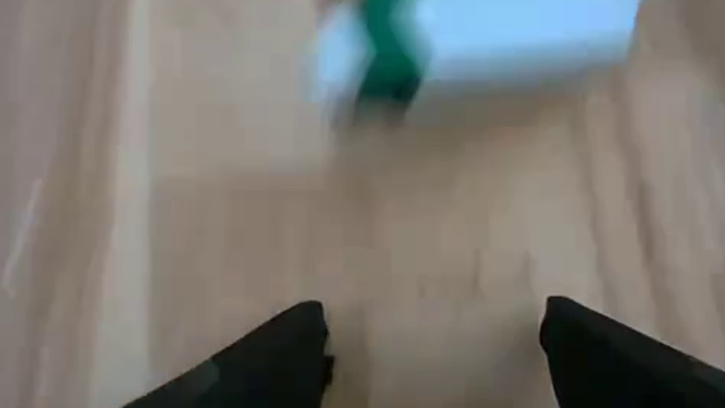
Between the surface at x=606, y=404 and the surface at x=31, y=350, the more distant from the lens is the surface at x=31, y=350.
Of the surface at x=468, y=288 and the surface at x=624, y=75, the shallower in depth is the surface at x=468, y=288.
The estimated depth of the surface at x=496, y=17 from the camera is 107 millimetres.
Of the surface at x=635, y=356 and the surface at x=716, y=71, the one farther from the camera is the surface at x=716, y=71.
